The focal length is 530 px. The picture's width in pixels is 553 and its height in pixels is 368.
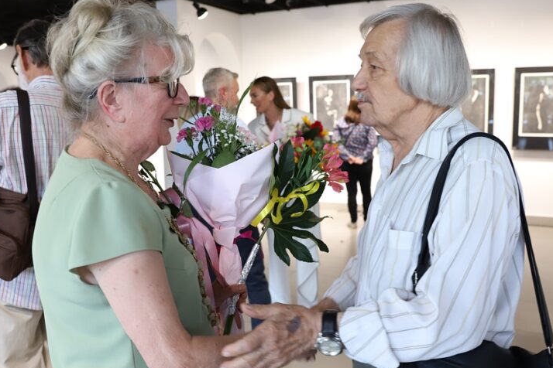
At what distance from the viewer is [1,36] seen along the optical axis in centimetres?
1215

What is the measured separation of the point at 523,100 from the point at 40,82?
6772 millimetres

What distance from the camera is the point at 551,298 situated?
453 centimetres

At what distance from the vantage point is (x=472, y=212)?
111 centimetres

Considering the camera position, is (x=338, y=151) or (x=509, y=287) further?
(x=338, y=151)

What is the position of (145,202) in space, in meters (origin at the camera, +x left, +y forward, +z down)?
(0.26, 1.07, 0.04)

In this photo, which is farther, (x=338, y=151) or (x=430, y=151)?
(x=338, y=151)

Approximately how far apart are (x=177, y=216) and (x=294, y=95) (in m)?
7.82

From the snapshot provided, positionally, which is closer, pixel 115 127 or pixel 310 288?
pixel 115 127

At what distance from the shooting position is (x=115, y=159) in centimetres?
117

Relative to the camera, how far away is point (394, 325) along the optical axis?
1101 mm

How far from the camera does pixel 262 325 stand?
1178 mm

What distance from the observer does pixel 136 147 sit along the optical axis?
1.21 meters

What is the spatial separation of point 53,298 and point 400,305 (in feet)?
2.36

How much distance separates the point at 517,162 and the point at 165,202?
724cm

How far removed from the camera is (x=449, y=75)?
130cm

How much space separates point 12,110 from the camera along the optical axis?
221cm

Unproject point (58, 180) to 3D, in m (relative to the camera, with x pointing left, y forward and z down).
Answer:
(0.44, 1.11, -0.01)

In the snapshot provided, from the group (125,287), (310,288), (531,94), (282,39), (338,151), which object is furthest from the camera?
(282,39)

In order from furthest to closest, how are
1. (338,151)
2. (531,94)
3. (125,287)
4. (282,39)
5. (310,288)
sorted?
(282,39), (531,94), (310,288), (338,151), (125,287)

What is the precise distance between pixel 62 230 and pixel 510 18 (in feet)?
25.4

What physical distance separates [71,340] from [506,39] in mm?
7691

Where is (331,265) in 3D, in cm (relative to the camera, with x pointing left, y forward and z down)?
(-61, 583, 90)
